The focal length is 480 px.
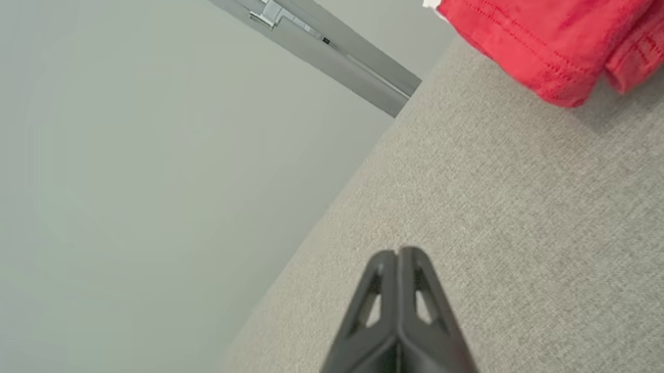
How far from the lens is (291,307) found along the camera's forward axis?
40.4 centimetres

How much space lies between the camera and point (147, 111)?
29.80 inches

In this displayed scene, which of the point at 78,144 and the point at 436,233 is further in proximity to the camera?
the point at 78,144

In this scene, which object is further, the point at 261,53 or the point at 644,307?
the point at 261,53

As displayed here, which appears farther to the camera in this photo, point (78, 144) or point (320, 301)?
point (78, 144)

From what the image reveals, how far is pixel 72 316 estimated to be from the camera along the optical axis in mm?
948

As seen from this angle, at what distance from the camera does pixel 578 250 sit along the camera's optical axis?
0.179 metres

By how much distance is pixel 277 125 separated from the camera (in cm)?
77.6

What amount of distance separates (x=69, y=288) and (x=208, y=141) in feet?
1.328

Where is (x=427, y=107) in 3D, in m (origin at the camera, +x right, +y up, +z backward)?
(0.075, 0.061, -0.377)

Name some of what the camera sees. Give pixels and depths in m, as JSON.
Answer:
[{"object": "hems", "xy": [587, 73], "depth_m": 0.179}]

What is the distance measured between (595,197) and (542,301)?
0.047 meters

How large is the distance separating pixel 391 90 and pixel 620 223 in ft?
1.945

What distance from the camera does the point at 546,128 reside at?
8.98 inches

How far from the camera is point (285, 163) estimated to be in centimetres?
80.9

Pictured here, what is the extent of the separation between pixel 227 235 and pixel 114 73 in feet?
1.022

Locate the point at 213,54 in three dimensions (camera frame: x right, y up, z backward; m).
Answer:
(-0.165, 0.185, -0.722)

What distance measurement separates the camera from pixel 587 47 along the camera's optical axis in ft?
0.574
